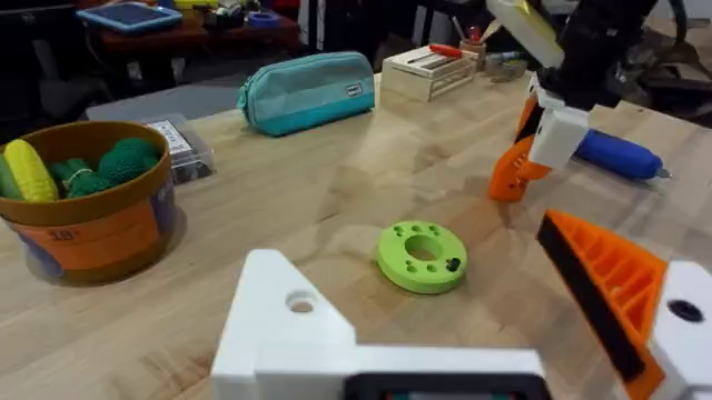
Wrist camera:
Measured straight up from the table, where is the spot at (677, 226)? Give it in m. It's 0.000m up.
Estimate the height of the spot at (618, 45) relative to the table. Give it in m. It's 0.202m up.
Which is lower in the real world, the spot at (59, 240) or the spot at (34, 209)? It's the spot at (59, 240).
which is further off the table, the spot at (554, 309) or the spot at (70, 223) It's the spot at (70, 223).
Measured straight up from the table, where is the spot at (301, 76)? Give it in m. Its height is 0.080m.
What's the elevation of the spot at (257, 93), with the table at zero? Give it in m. Its height is 0.067m.
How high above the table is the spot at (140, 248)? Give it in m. Its height is 0.025m.
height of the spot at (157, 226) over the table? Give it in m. It's 0.036m up.
